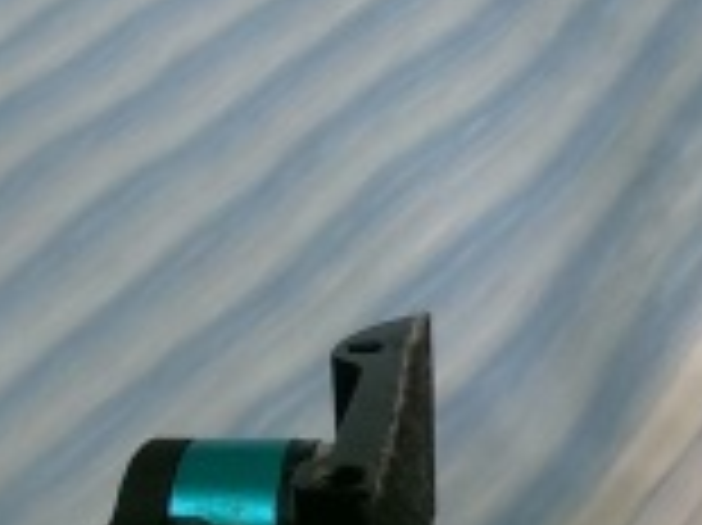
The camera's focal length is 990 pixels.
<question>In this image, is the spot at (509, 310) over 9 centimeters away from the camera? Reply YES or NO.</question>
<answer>YES</answer>
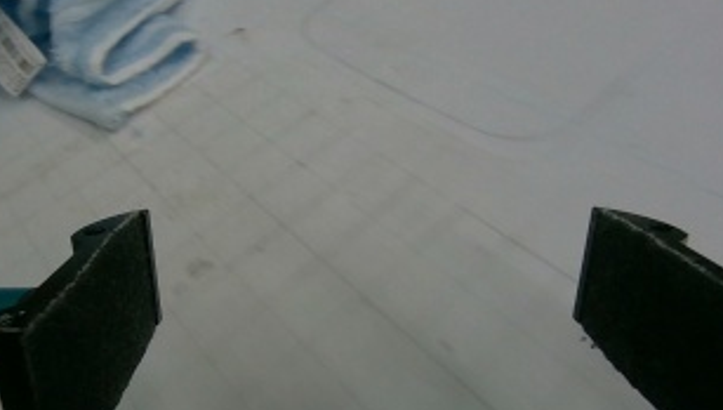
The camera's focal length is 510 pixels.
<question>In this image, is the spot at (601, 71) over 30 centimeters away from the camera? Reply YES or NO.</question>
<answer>NO</answer>
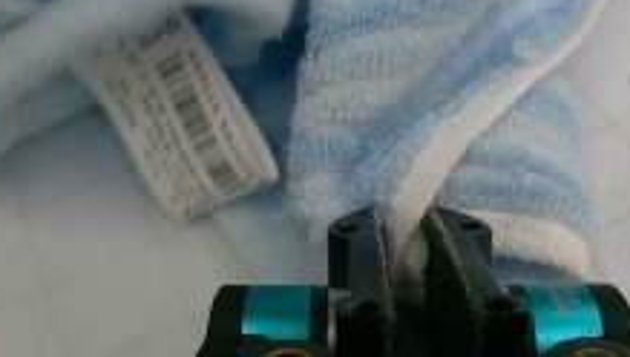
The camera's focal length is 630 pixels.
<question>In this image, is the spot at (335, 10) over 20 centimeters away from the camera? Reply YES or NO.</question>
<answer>NO</answer>
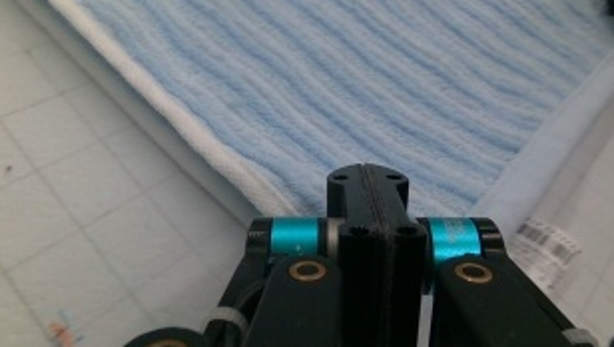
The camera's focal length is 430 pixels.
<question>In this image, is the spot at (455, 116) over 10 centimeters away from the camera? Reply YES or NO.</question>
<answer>YES</answer>
